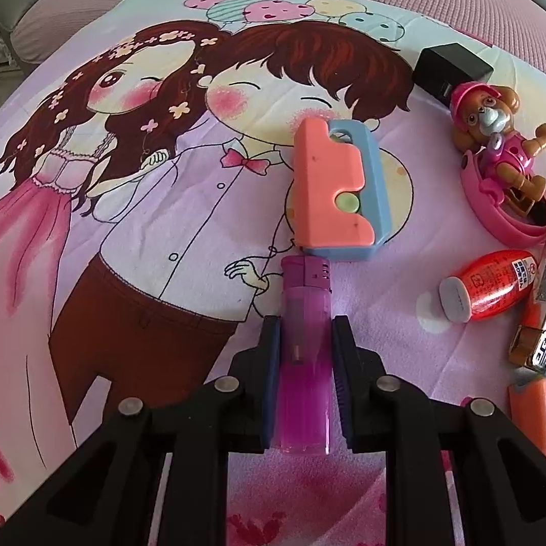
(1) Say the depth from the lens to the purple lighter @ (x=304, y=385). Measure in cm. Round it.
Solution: approximately 11 cm
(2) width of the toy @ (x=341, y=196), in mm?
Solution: approximately 41 mm
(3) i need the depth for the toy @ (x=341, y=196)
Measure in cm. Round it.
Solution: approximately 13 cm
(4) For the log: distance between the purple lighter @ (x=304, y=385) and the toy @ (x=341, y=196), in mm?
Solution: approximately 78 mm
